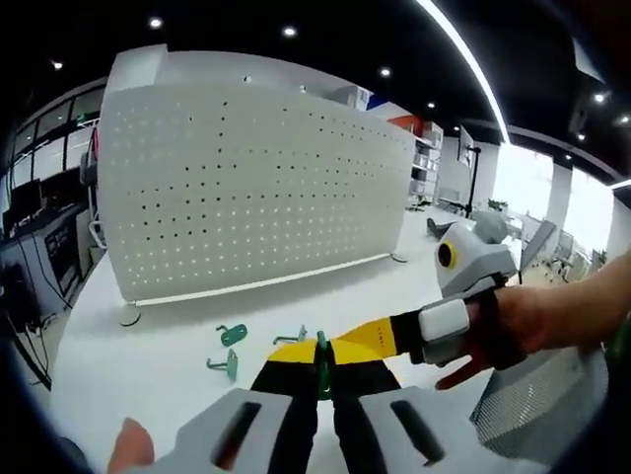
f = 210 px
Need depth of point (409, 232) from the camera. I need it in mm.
887 mm

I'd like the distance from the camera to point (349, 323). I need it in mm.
330 mm

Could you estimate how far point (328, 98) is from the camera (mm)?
2698 mm

